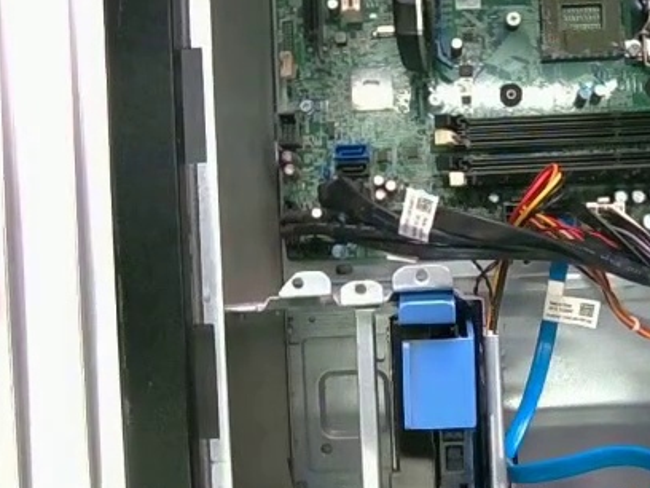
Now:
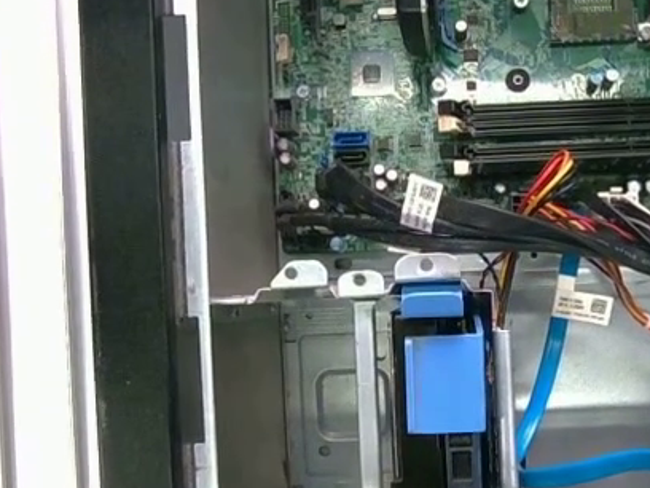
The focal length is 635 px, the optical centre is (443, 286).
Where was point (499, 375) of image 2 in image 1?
[489, 376]
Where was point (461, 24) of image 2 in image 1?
[456, 42]
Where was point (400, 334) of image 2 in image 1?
[398, 337]
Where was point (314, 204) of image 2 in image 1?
[317, 214]
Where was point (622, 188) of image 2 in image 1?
[609, 199]
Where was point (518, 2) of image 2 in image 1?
[511, 20]
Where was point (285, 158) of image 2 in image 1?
[290, 169]
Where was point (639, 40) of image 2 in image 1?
[626, 56]
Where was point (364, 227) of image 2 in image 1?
[364, 236]
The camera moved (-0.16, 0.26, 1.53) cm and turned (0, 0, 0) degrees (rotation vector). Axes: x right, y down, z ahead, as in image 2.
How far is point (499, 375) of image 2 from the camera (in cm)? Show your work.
In image 1: (489, 376)
Lens distortion: small
Without the rotation = (489, 376) rotated by (0, 0, 0) degrees = (489, 376)
Disparity in x = 489 - 499 = -10 px
Pixels from centre = 489 - 443 = 46 px
Depth = (focal length * move right - pixels from centre * move ahead) / disparity = (635 * (-0.16) - 46 * 1.53) / (-10) = (-101.6 - 70.38) / (-10) = -171.98 / (-10) = 17.2 cm
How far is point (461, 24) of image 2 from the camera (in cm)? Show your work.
In image 1: (456, 42)
Lens distortion: small
Without the rotation = (456, 42) rotated by (0, 0, 0) degrees = (456, 42)
Disparity in y = 42 - 24 = 18 px
Pixels from centre = 42 - 286 = -244 px
Depth = (focal length * move down - pixels from centre * move ahead) / disparity = (635 * 0.26 - (-244) * 1.53) / 18 = (165.1 - (-373.32)) / 18 = 538.42 / 18 = 29.9 cm
